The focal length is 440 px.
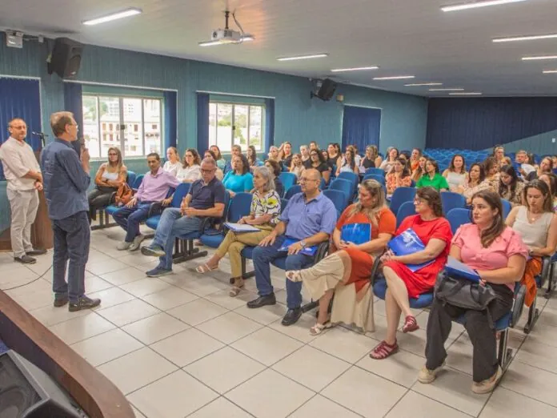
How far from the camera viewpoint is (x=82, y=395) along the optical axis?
4.09 feet

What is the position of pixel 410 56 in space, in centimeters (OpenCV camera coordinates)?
(231, -266, 775)

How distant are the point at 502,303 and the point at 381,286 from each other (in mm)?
794

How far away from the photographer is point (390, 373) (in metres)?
2.87

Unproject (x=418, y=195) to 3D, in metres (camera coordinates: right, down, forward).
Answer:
(1.01, -0.10, 3.22)

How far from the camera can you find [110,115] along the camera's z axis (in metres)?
7.88

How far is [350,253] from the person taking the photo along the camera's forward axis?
10.7 ft

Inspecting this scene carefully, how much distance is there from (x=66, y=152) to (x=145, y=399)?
190 centimetres

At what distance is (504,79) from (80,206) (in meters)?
10.9

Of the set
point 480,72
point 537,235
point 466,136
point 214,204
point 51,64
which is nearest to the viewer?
point 537,235

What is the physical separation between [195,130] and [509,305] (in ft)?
23.6

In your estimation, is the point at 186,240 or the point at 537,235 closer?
the point at 537,235

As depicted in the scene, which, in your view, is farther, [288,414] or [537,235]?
[537,235]

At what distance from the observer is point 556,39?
19.6ft

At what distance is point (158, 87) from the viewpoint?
813cm

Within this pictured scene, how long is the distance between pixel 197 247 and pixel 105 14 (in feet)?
9.53

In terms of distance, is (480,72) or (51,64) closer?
(51,64)

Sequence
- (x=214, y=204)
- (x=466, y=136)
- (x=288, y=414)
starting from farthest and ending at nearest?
(x=466, y=136)
(x=214, y=204)
(x=288, y=414)

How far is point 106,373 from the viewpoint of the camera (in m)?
2.79

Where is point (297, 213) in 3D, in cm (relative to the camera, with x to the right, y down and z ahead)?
(16, 4, 385)

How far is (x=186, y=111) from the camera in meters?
8.63

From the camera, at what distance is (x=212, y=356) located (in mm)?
3033

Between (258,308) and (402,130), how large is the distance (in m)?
14.1
